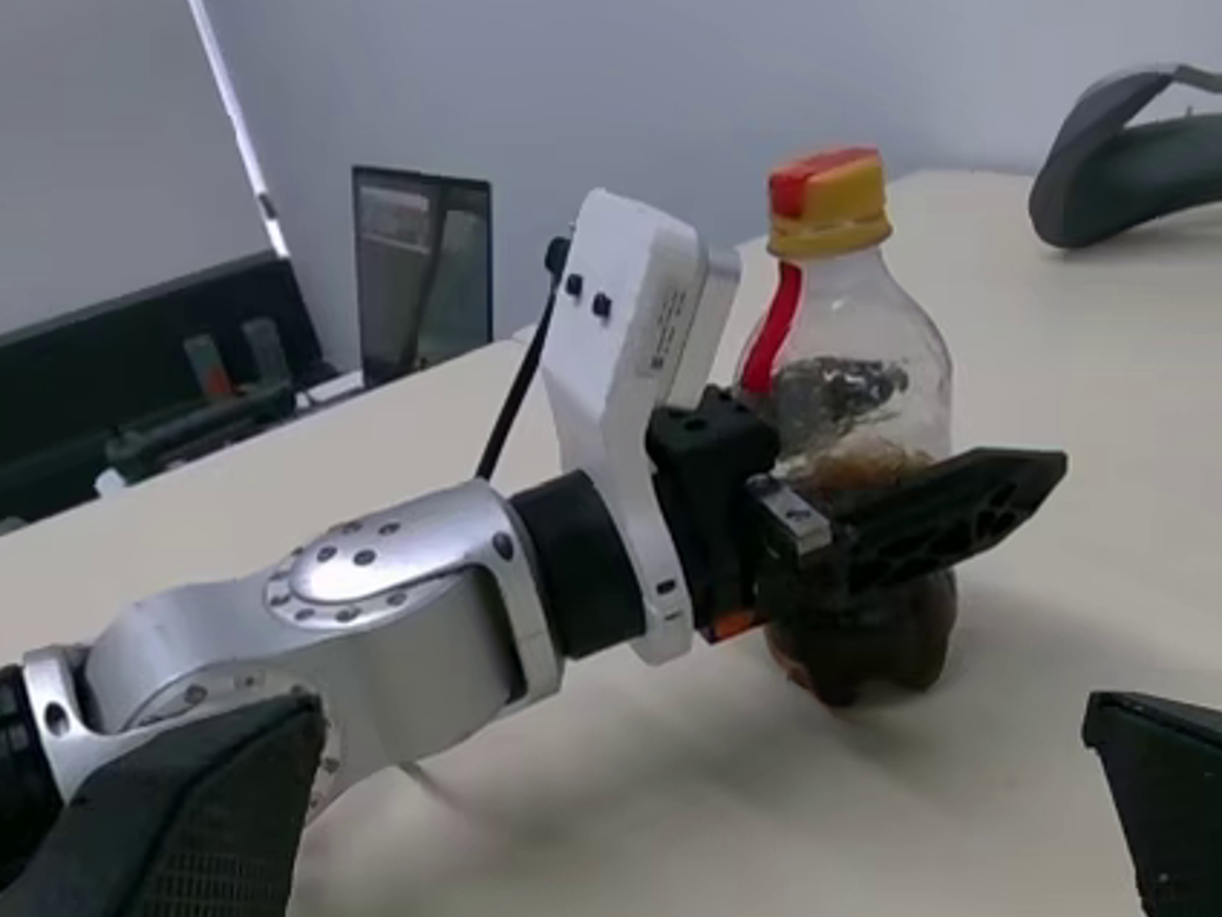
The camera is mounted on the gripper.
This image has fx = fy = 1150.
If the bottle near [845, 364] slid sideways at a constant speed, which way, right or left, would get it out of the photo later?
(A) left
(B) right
A
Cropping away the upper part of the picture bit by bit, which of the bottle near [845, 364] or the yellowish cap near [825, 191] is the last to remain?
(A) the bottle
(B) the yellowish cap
A
